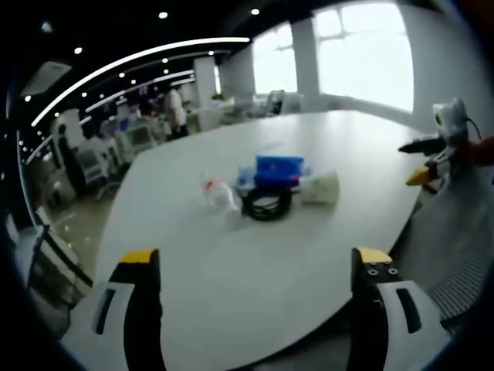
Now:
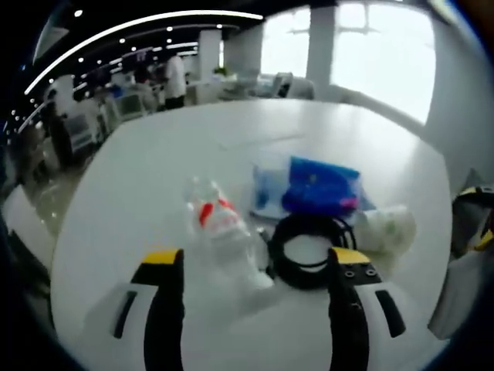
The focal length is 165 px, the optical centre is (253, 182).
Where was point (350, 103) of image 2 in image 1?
[340, 109]
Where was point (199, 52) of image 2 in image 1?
[196, 80]
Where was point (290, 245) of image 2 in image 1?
[257, 201]
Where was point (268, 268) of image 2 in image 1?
[243, 209]
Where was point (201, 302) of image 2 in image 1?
[206, 230]
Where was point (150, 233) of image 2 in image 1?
[179, 206]
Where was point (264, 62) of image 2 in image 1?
[257, 82]
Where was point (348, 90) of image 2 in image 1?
[337, 96]
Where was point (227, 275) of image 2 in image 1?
[221, 217]
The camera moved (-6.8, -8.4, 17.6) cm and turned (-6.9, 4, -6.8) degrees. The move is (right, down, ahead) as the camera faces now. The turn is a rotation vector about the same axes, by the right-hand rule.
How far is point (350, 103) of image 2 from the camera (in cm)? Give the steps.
Same point in image 1: (340, 109)
Lens distortion: too large to triangulate
Depth ≈ 201.0 cm
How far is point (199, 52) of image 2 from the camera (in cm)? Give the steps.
Same point in image 1: (196, 80)
Lens distortion: too large to triangulate
Depth ≈ 370.8 cm
